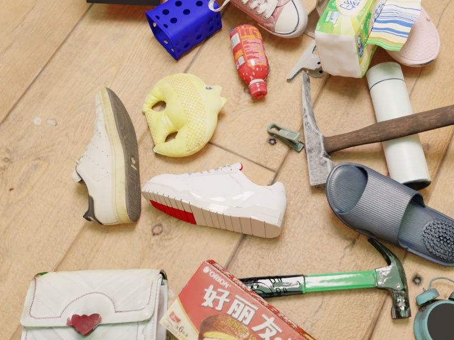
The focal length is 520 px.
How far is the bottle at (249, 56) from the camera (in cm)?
97.4
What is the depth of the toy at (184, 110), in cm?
93.8
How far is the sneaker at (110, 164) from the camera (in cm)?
89.5
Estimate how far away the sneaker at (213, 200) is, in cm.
87.0
